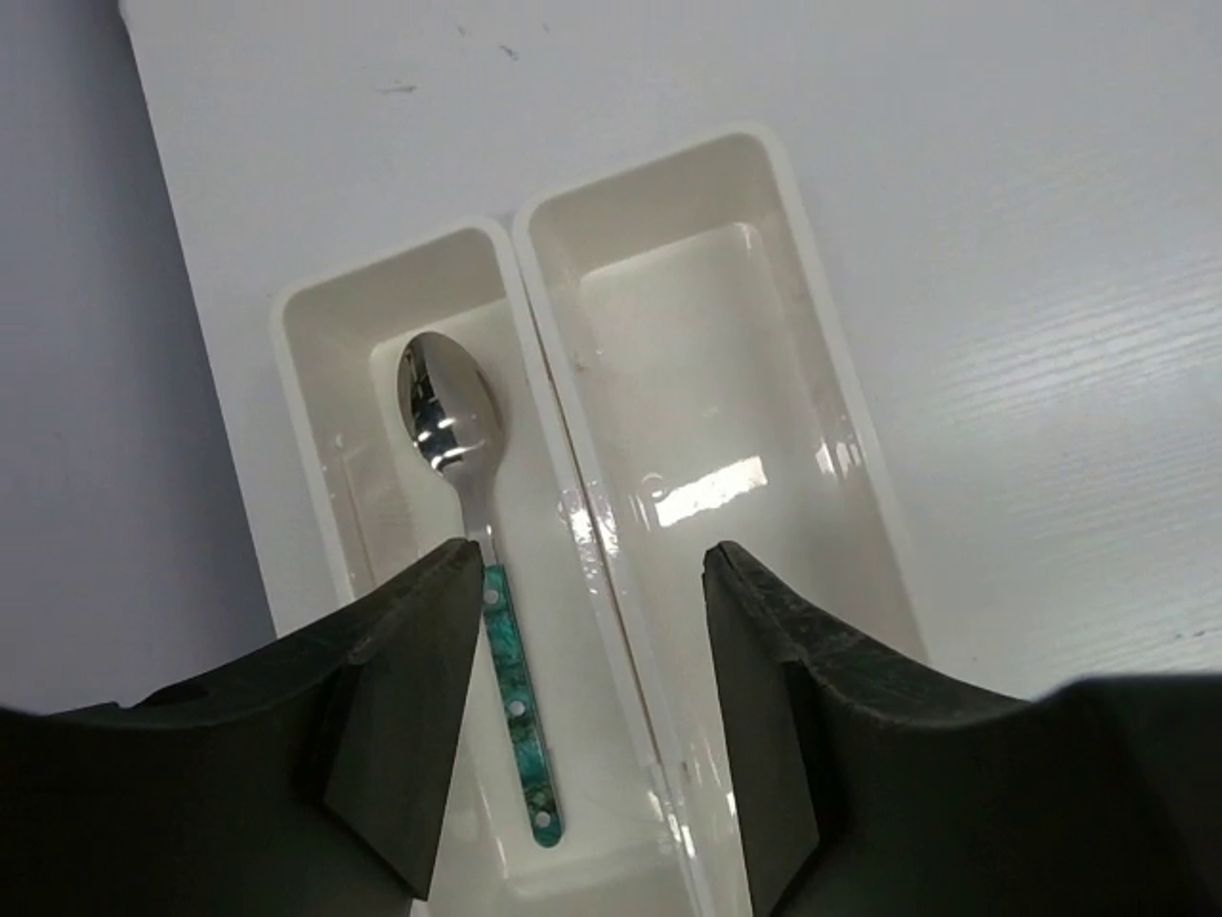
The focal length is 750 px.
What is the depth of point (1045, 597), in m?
0.280
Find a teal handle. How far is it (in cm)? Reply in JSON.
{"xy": [520, 705], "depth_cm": 29.9}
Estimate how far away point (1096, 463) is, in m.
0.279
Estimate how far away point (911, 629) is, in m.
0.237
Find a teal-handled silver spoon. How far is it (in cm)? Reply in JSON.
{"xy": [447, 405], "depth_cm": 29.7}
